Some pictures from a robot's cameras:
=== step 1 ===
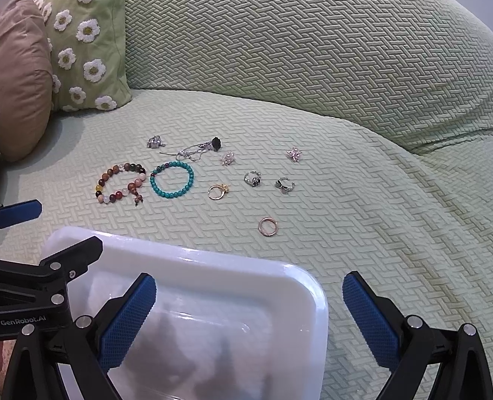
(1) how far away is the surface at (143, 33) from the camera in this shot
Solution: 30.7 cm.
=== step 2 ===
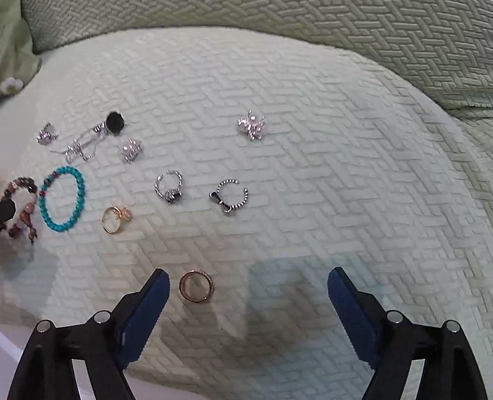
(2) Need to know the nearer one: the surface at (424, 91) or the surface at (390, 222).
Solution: The surface at (390, 222).
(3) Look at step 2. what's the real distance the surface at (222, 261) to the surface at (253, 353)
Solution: 6.6 cm.
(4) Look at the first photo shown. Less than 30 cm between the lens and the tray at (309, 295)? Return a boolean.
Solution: True
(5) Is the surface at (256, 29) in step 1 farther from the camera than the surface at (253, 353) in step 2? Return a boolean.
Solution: True
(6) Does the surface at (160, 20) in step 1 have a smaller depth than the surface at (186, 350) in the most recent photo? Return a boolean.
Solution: False
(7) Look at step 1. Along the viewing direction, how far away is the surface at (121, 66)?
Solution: 34.8 cm.
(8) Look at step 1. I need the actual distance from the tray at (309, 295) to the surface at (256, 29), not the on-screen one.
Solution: 36.9 cm.
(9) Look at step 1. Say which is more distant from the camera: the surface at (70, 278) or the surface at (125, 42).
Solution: The surface at (125, 42).
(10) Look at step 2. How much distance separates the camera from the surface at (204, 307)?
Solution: 13.3 cm.
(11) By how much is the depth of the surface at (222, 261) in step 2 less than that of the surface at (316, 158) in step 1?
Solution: 16.7 cm.
